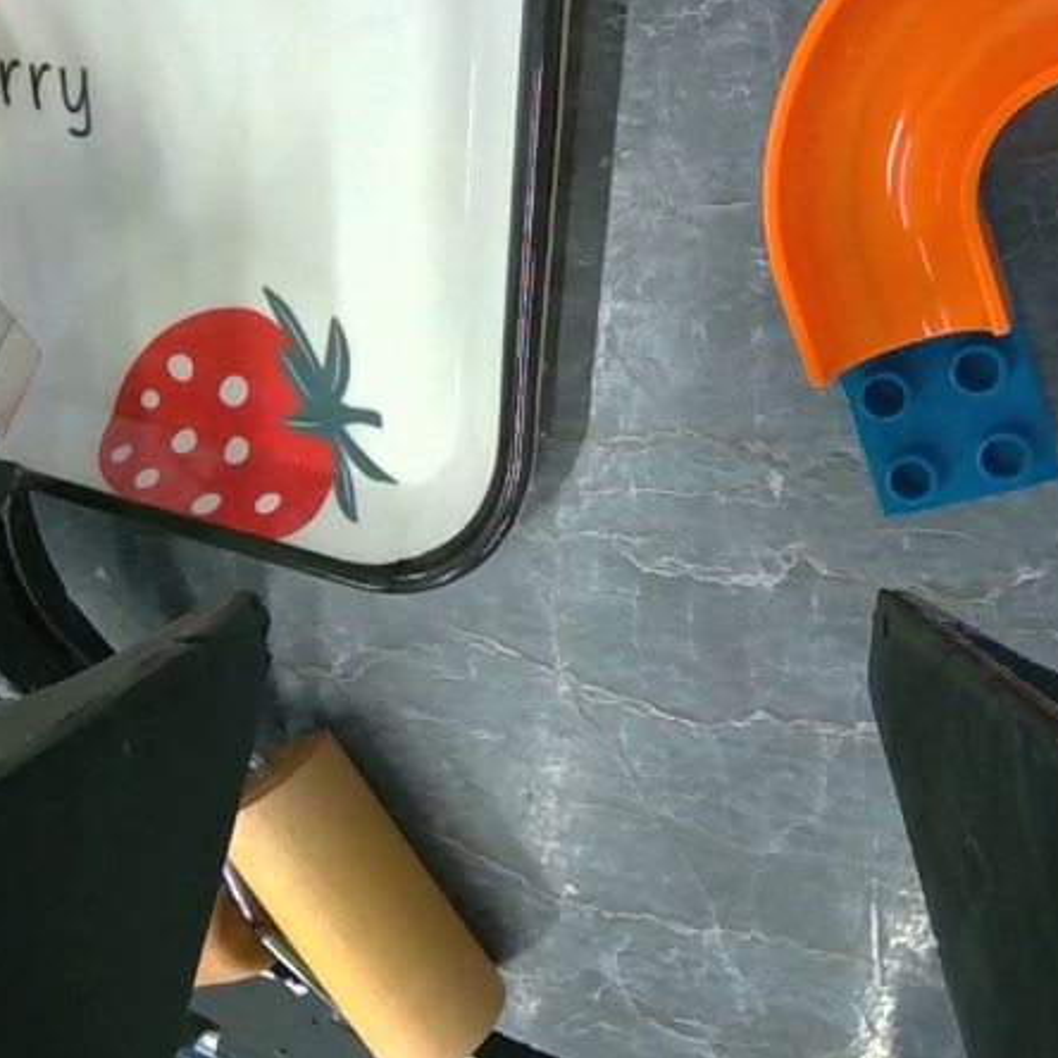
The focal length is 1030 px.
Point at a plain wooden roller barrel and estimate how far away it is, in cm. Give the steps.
Pixel: (372, 925)
Endpoints: (300, 954), (423, 868)
Size in pixels = √((423 - 300)² + (954 - 868)²) = 150 px
Physical size ≈ 3.9 cm
Depth = focal length × physical size / size in pixels = 1030 × 3.9 / 150 = 26.8 cm
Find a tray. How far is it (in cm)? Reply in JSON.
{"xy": [232, 163], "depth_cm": 23.5}
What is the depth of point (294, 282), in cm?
24.0
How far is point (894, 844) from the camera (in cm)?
24.1
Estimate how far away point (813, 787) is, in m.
0.244
